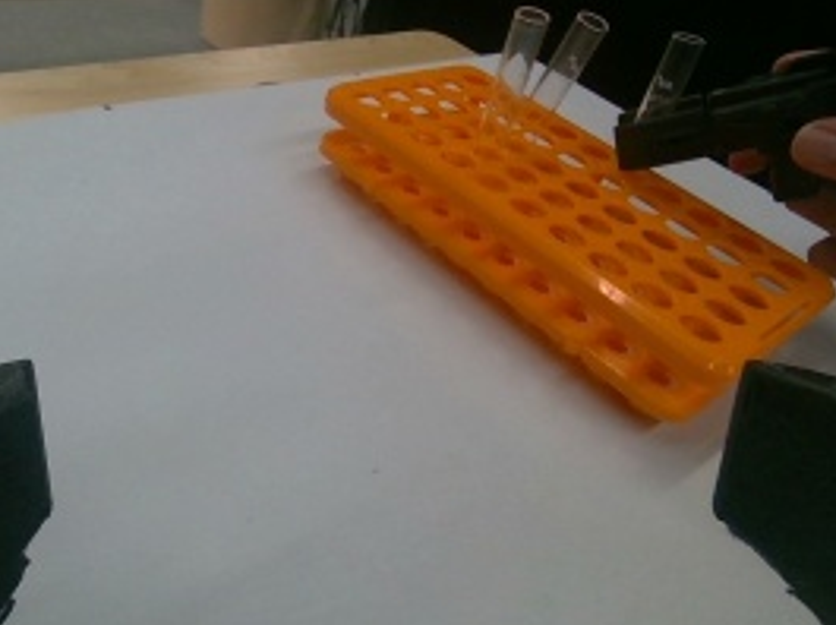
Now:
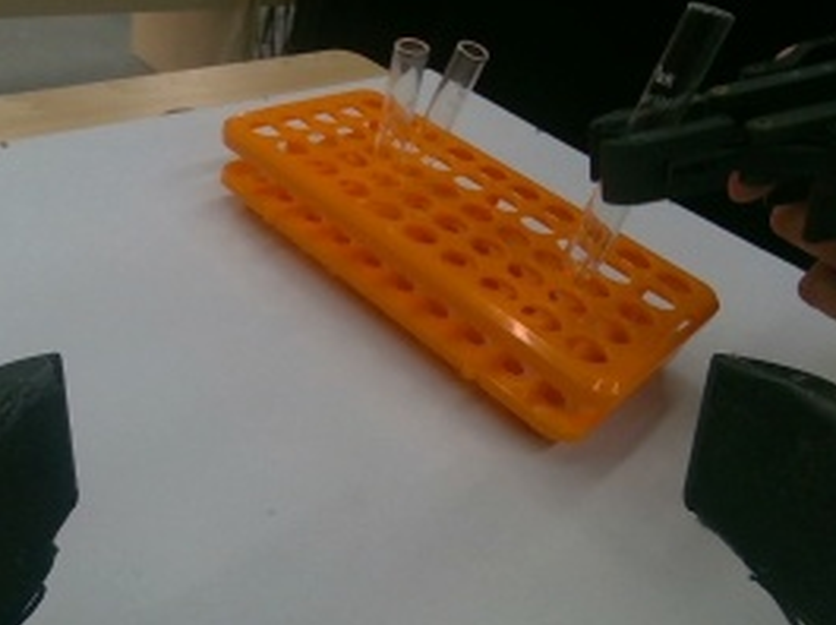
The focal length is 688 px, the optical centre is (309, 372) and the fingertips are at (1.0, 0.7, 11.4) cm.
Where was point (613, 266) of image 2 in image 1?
[723, 250]
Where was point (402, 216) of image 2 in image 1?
[507, 189]
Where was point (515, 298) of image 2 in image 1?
[625, 274]
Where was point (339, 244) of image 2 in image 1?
[438, 216]
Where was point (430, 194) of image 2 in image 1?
[534, 169]
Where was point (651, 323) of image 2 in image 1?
[765, 306]
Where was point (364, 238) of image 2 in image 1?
[470, 208]
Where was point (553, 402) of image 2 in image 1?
[658, 381]
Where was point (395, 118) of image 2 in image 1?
[501, 95]
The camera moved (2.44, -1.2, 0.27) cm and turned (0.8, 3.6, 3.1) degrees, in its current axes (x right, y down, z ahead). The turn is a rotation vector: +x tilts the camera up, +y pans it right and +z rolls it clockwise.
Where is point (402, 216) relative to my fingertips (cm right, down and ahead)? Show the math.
In image 1: (507, 189)
Lens distortion: small
Corrected for the turn = (507, 189) rotated by (-0.8, -3.6, -3.1) degrees = (451, 193)
Disparity in x = 451 - 402 = 49 px
Pixels from centre = 451 - 309 = 142 px
Depth = (focal length * move right - pixels from centre * move ahead) / disparity = (688 * 2.44 - 142 * 0.27) / 49 = (1678.72 - 38.34) / 49 = 1640.38 / 49 = 33.5 cm
Right of the camera = (x - centre x) * depth / focal length = (402 - 309) * 33.5 / 688 = 4.5 cm
Down from the camera = (y - centre y) * depth / focal length = (216 - 372) * 33.5 / 688 = -7.6 cm
Offset = (right, down, depth) - fingertips = (4.5, -7.6, 33.5) - (1.0, 0.7, 11.4) = (3.5, -8.3, 22.1) cm
If I closed now, would that point be between the fingertips? no
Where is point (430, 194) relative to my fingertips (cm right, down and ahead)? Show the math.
In image 1: (534, 169)
Lens distortion: small
Corrected for the turn = (534, 169) rotated by (-0.8, -3.6, -3.1) degrees = (476, 172)
Disparity in x = 476 - 430 = 46 px
Pixels from centre = 476 - 309 = 167 px
Depth = (focal length * move right - pixels from centre * move ahead) / disparity = (688 * 2.44 - 167 * 0.27) / 46 = (1678.72 - 45.09) / 46 = 1633.63 / 46 = 35.5 cm
Right of the camera = (x - centre x) * depth / focal length = (430 - 309) * 35.5 / 688 = 6.2 cm
Down from the camera = (y - centre y) * depth / focal length = (194 - 372) * 35.5 / 688 = -9.2 cm
Offset = (right, down, depth) - fingertips = (6.2, -9.2, 35.5) - (1.0, 0.7, 11.4) = (5.2, -9.9, 24.1) cm
If I closed now, would that point be between the fingertips? no
